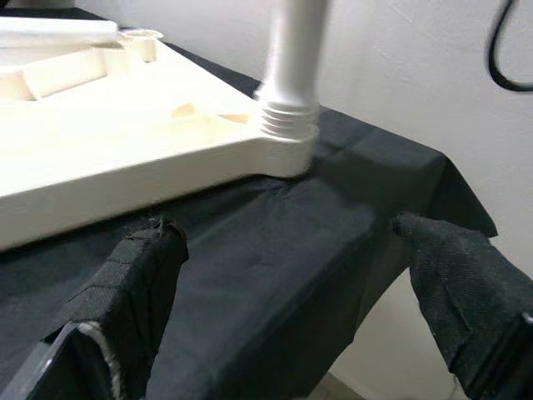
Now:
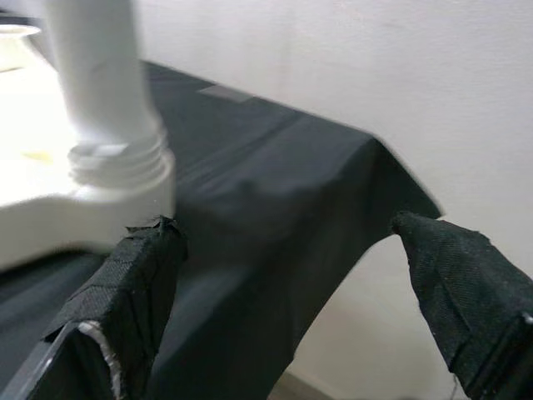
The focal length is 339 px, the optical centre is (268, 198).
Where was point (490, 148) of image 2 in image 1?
[511, 165]
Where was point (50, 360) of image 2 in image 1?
on the gripper
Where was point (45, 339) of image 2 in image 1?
on the gripper
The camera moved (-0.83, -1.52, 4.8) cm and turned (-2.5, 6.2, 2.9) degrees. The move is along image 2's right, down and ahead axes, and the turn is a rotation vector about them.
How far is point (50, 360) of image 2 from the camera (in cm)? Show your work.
Match in image 1: it moves with the camera, so can't triangulate
Depth ≈ 5.5 cm
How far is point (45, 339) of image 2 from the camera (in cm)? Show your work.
Match in image 1: it moves with the camera, so can't triangulate
Depth ≈ 5.9 cm
